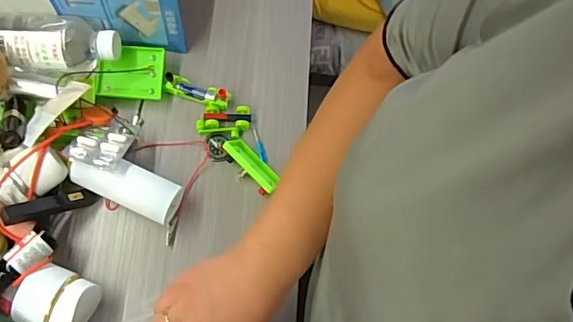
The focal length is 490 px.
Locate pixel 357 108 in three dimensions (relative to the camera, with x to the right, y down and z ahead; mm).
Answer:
(52, -39, 379)

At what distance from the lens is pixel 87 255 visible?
51.2cm

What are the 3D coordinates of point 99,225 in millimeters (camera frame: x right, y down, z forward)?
(-206, 71, 519)

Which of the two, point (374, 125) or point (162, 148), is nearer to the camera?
point (374, 125)

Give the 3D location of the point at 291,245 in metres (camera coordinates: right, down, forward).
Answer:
(0.003, 0.067, 0.387)

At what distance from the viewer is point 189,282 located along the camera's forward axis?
400mm

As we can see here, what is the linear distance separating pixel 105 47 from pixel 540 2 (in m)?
0.436

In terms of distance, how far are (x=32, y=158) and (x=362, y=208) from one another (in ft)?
1.167

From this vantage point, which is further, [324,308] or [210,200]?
[210,200]

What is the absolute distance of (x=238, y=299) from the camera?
392mm

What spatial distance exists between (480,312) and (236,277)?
0.218 m

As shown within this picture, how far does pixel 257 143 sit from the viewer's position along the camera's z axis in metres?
0.559

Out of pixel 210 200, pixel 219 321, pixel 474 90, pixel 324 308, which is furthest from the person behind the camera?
pixel 210 200

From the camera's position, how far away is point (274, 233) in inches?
15.27

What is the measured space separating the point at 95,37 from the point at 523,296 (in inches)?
19.39

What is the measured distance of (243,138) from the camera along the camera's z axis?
55.9 cm

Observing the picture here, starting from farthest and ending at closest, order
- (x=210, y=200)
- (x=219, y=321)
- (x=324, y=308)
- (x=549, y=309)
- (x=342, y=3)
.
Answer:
(x=342, y=3) → (x=210, y=200) → (x=219, y=321) → (x=324, y=308) → (x=549, y=309)

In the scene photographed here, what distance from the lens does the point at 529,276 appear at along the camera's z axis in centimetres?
20.2

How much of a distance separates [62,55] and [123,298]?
0.269 metres

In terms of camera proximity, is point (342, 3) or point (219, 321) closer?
point (219, 321)

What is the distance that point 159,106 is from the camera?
56.6cm

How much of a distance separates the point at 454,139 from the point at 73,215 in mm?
432

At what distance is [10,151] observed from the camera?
47.1 cm
